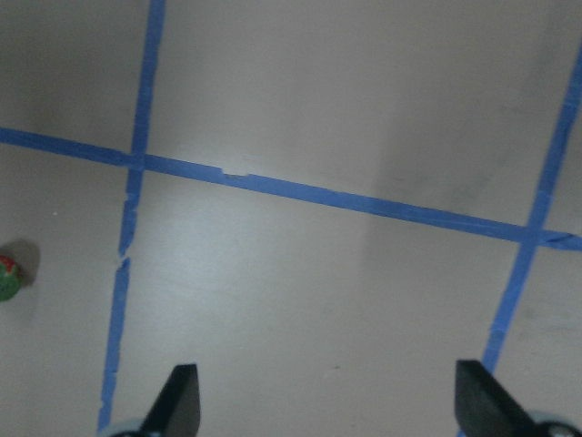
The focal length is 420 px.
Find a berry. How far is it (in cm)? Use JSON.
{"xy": [8, 277], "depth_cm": 27.7}
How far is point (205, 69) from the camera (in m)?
0.250
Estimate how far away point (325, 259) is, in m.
0.265
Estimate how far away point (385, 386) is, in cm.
27.8
